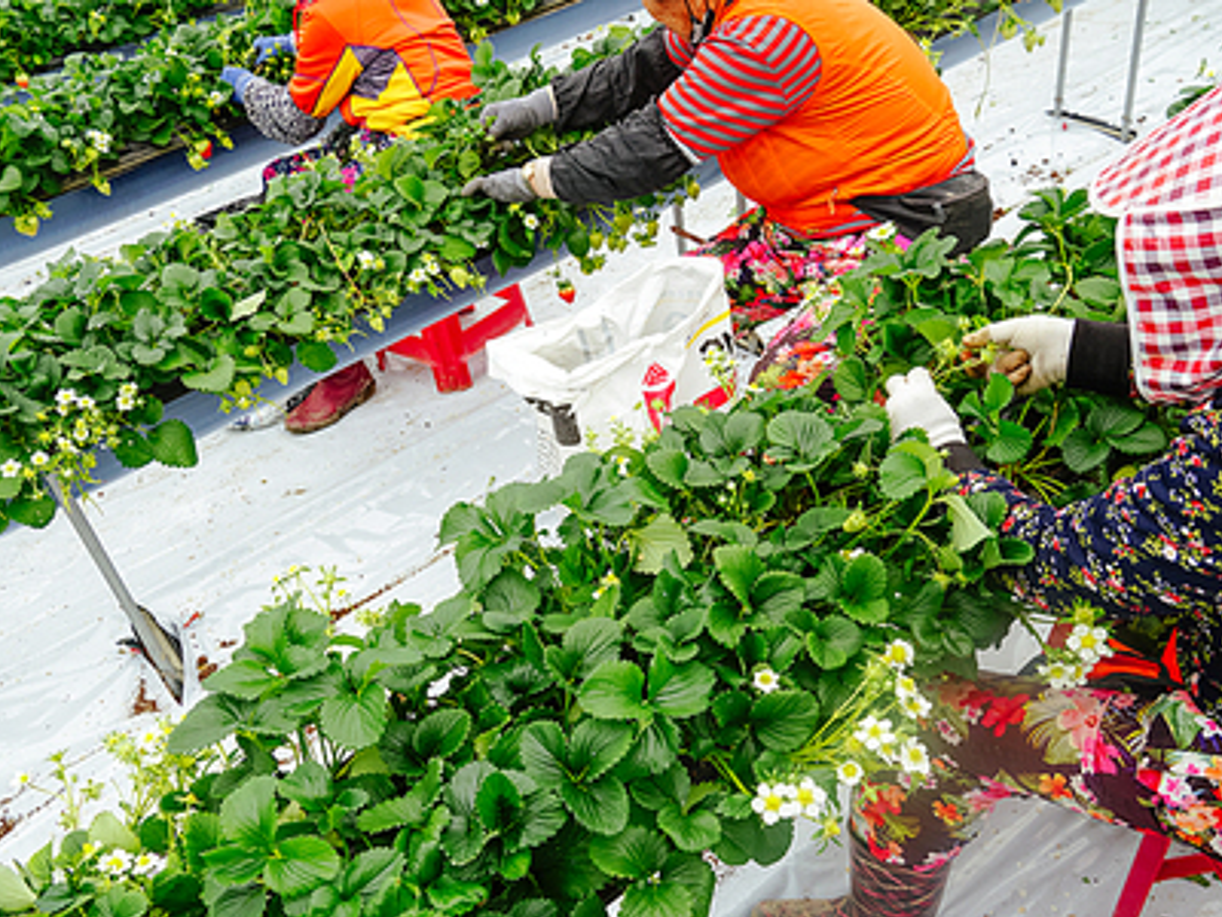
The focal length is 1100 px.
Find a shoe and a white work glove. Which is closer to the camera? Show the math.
Shoe: at (869, 909), depth ~ 139.0 cm
White work glove: at (1028, 349), depth ~ 122.3 cm
Depths: 122.3 < 139.0
Closer: white work glove
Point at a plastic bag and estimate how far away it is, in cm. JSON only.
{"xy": [624, 359], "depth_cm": 188.1}
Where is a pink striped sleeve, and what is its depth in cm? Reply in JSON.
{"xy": [740, 84], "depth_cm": 173.4}
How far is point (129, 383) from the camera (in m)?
1.606
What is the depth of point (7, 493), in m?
1.521
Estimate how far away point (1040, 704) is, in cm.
115.5
